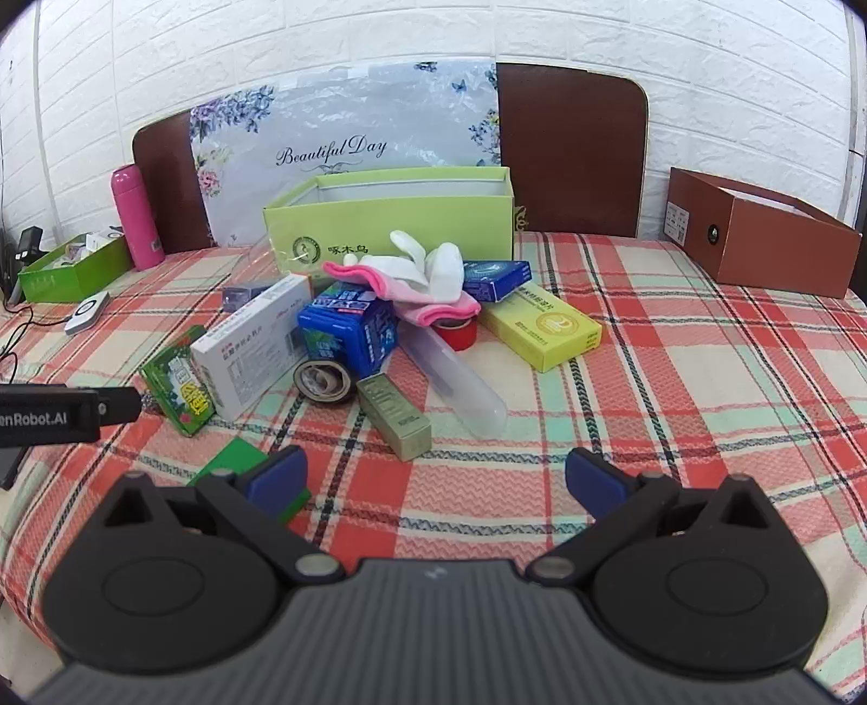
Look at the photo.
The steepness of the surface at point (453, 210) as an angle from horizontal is 90°.
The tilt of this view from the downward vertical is 53°.
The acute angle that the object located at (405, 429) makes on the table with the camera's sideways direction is 56°.
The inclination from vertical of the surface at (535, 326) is 88°.
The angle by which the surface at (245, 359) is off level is 88°.
